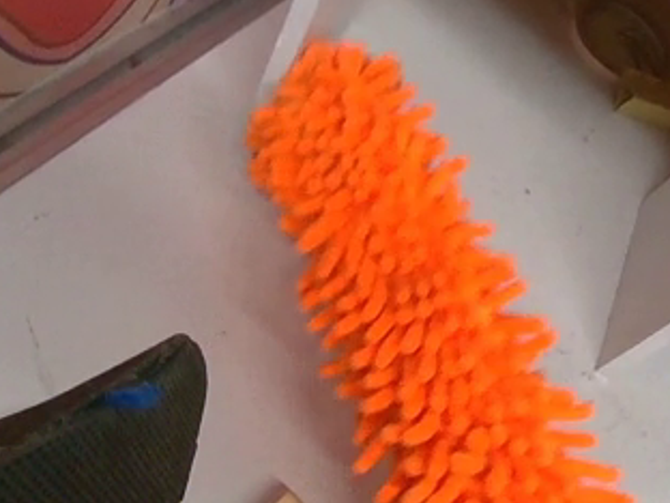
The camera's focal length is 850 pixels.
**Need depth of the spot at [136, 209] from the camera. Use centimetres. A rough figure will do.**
44 centimetres

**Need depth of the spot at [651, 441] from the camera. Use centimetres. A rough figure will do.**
48 centimetres

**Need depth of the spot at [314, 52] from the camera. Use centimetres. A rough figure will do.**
40 centimetres

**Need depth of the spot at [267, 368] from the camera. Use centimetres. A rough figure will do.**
42 centimetres

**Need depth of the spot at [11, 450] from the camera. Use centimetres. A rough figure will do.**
10 centimetres

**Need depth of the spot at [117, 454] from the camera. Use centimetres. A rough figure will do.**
12 centimetres

